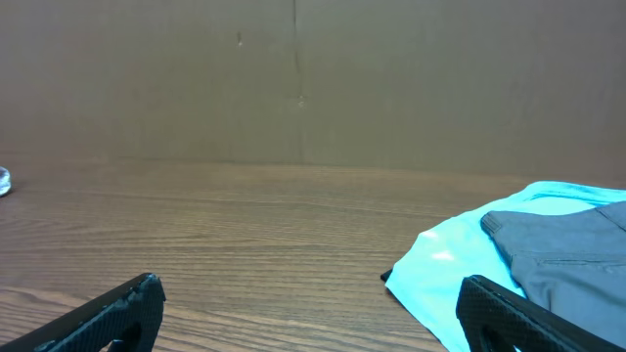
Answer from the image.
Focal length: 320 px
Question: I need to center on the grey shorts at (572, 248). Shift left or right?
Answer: Confirmed: right.

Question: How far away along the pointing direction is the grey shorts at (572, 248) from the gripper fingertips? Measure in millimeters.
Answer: 214mm from the fingertips.

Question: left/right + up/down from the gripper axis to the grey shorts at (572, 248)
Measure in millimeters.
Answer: Shift 290mm to the right and 149mm down.

